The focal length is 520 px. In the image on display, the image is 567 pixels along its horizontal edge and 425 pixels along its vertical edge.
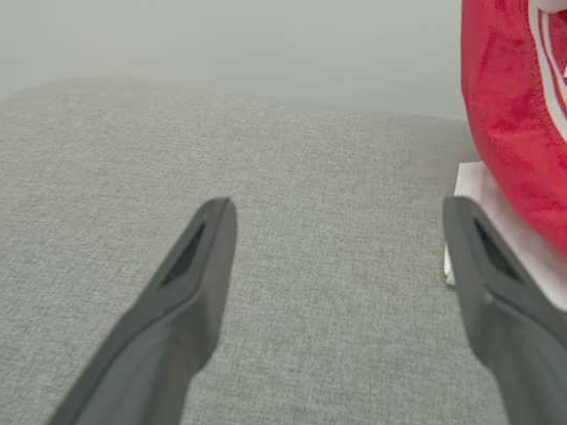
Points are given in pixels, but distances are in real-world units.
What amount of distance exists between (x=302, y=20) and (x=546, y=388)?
693mm

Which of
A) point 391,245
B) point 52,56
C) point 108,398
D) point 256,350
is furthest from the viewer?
point 52,56

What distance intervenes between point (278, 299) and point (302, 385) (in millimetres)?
44

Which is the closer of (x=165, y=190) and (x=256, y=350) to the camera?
(x=256, y=350)

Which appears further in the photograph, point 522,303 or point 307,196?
point 307,196

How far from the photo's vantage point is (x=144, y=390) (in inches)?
2.70

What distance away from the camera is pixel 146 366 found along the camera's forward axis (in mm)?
71

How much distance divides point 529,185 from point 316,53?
0.526m

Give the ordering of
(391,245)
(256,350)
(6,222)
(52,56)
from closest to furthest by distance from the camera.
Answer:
(256,350) < (391,245) < (6,222) < (52,56)

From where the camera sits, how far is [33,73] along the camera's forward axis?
85.5 cm

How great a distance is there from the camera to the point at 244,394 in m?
0.205

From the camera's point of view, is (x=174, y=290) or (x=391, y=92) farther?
(x=391, y=92)

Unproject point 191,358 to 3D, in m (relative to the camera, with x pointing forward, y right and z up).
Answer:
(0.081, -0.013, -0.022)

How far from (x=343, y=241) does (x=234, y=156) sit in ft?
0.354

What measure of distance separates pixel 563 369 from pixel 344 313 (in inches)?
6.70

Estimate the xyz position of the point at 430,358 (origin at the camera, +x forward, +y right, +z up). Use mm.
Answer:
(212, 61, -61)

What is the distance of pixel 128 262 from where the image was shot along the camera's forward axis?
262mm

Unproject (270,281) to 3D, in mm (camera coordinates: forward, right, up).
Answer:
(249, -6, -33)

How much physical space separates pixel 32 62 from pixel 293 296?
2.540ft

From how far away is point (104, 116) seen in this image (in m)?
0.396

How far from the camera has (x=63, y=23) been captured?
78.8 cm

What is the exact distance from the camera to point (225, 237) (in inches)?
3.76

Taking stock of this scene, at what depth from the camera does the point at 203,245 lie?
8.9 centimetres
